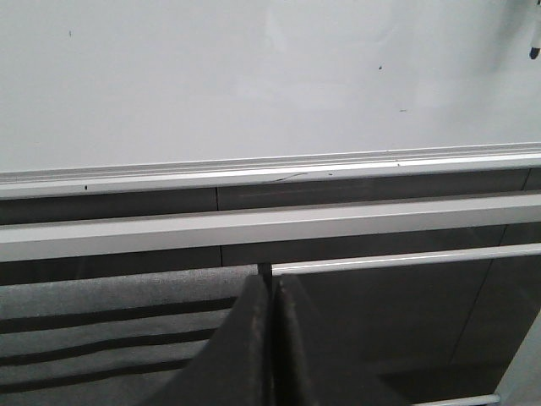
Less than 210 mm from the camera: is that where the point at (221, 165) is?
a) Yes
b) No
b
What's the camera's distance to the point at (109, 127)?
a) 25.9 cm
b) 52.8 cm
a
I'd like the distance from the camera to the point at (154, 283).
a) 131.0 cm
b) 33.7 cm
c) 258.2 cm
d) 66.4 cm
b
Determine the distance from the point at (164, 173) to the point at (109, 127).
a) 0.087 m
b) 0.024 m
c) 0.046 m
c
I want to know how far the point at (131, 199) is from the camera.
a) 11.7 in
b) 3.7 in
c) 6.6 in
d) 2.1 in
a
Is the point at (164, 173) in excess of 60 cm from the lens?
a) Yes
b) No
b
